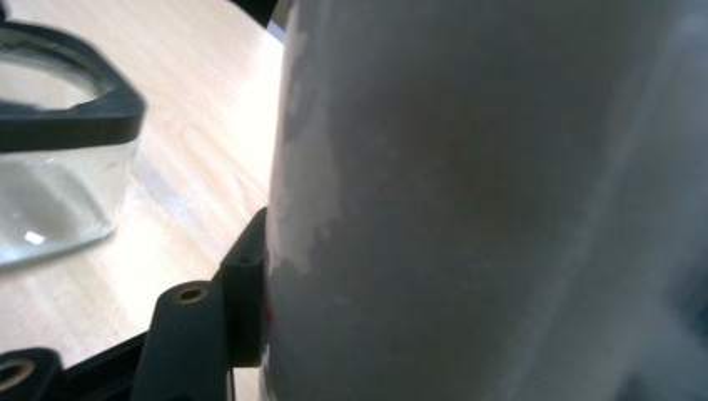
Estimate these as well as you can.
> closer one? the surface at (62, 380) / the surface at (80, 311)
the surface at (62, 380)
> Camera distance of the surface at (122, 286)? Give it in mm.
183 millimetres
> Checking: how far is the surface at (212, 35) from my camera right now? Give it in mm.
477 millimetres
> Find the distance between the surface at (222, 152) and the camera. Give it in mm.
307 millimetres
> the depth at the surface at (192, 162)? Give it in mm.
278 millimetres
